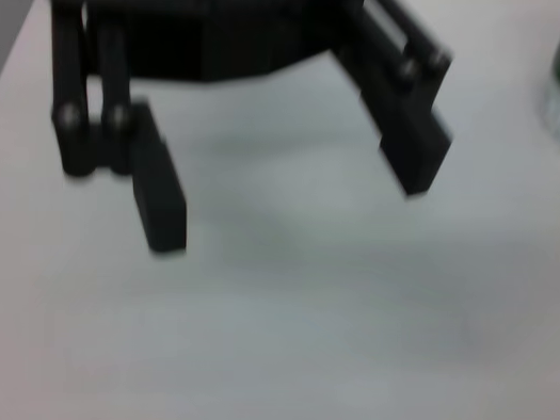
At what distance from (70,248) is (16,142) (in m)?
0.083

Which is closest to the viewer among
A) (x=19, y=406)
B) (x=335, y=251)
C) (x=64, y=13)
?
(x=64, y=13)

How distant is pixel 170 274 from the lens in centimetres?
27.2

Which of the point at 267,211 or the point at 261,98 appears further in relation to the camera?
the point at 261,98

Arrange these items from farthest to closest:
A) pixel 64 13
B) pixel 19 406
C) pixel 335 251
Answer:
pixel 335 251, pixel 19 406, pixel 64 13

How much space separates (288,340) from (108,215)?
10.6 centimetres

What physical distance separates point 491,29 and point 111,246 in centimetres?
25.0

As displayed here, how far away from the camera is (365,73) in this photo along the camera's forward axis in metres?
0.191

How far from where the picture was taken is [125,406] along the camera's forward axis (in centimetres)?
23.3

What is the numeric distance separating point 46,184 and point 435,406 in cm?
20.3

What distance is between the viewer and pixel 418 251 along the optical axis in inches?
10.72

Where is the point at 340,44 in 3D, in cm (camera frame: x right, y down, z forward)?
(1.9, -5.1, 20.0)

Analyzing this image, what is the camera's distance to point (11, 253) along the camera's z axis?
0.285 m

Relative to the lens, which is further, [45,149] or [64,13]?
[45,149]

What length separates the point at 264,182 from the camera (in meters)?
0.306

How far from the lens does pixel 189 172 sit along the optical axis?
0.313 metres

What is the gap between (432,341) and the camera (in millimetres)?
243

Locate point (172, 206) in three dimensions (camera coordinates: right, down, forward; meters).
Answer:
(-0.023, -0.001, 0.140)

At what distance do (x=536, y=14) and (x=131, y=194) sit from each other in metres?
0.261

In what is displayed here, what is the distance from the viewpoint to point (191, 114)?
0.342 m

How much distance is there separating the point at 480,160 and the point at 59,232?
7.74 inches

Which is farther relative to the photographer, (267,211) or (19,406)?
(267,211)

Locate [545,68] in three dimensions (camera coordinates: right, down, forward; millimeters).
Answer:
(145, -77, 352)
